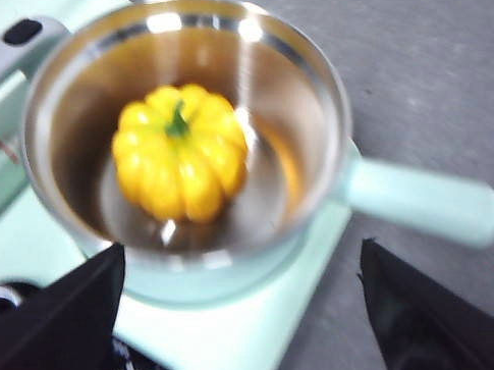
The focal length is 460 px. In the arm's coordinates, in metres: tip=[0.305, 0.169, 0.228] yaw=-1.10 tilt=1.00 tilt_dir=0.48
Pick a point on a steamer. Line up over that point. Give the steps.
Steamer: at (203, 274)
Going straight down, the gripper lands at: (242, 366)
Offset right in the picture ~ -0.017 m
Offset up in the picture ~ 0.020 m
Picture right, in the arm's axes = (cos(yaw), sin(yaw)) = (cos(-1.10), sin(-1.10)) = (0.454, -0.891)
Picture up, in the arm's axes = (-sin(yaw), cos(yaw)) = (0.891, 0.454)
Move = offset right * picture right + offset up * picture up = -0.017 * (0.454, -0.891) + 0.020 * (0.891, 0.454) = (0.010, 0.024) m
Goal = tip + move = (0.305, 0.169) + (0.010, 0.024) = (0.315, 0.193) m
Distance to move = sqrt(0.010**2 + 0.024**2) = 0.026 m
Lined up before moving (within 0.02 m)? 0.026 >= 0.02, so no
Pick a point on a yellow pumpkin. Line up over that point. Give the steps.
Yellow pumpkin: at (179, 150)
Going straight down, the gripper lands at: (242, 366)
Offset right in the picture ~ -0.035 m
Offset up in the picture ~ 0.096 m
Picture right, in the arm's axes = (cos(yaw), sin(yaw)) = (cos(-1.10), sin(-1.10)) = (0.454, -0.891)
Picture up, in the arm's axes = (-sin(yaw), cos(yaw)) = (0.891, 0.454)
Move = offset right * picture right + offset up * picture up = -0.035 * (0.454, -0.891) + 0.096 * (0.891, 0.454) = (0.070, 0.075) m
Goal = tip + move = (0.305, 0.169) + (0.070, 0.075) = (0.375, 0.244) m
Distance to move = sqrt(0.070**2 + 0.075**2) = 0.103 m
Lined up before moving (within 0.02 m)? 0.103 >= 0.02, so no
